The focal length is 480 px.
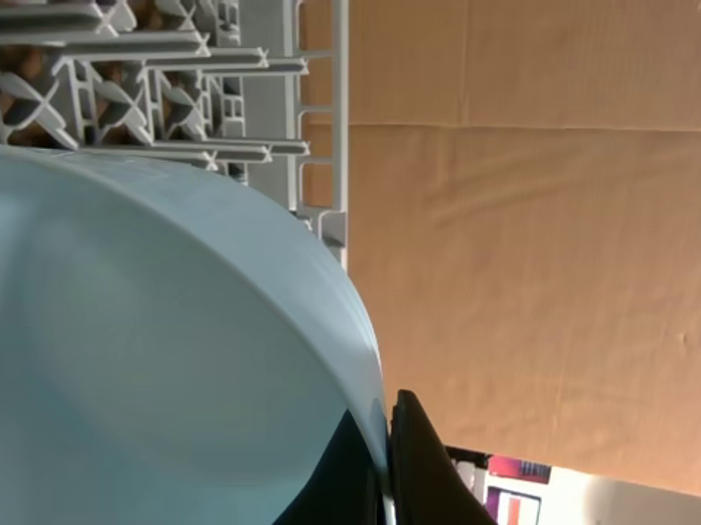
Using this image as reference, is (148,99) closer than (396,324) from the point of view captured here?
Yes

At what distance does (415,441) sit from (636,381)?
0.549 m

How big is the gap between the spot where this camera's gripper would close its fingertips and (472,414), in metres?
0.554

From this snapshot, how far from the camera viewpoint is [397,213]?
53.3 centimetres

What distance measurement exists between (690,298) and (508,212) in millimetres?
203

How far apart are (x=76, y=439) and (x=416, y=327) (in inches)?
18.13

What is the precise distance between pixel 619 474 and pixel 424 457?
632 millimetres

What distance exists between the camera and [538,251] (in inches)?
19.59

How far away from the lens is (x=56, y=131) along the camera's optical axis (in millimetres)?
234

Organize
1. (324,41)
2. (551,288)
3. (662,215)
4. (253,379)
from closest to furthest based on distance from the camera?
(253,379) < (324,41) < (662,215) < (551,288)

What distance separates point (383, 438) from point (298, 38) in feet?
1.116

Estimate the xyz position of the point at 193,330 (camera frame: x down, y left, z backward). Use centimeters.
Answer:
(2.1, 4.8, -14.7)

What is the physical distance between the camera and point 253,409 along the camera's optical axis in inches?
5.88

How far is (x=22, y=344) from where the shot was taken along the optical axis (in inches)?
5.70

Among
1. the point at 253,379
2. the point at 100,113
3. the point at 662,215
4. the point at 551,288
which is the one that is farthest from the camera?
the point at 551,288

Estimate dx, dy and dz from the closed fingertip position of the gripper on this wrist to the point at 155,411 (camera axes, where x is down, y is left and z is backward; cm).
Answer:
(1.5, 6.9, -6.4)

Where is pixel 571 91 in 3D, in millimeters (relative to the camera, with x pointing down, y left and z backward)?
(-161, -208, -432)

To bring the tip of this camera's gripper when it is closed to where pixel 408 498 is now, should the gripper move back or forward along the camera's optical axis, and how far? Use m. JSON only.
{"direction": "back", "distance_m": 0.034}

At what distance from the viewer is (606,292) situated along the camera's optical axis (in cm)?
48.9

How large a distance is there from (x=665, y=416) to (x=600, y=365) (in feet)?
0.307

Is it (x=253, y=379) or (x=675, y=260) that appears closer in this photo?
(x=253, y=379)

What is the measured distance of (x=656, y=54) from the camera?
0.401 meters

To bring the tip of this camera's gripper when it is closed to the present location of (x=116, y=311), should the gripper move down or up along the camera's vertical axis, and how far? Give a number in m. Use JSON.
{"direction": "up", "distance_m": 0.019}

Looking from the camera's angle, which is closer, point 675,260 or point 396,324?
point 675,260

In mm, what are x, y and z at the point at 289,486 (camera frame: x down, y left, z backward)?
(70, 19, -149)

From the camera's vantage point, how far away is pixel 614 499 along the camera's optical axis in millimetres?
2415

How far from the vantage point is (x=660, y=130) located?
0.420 m
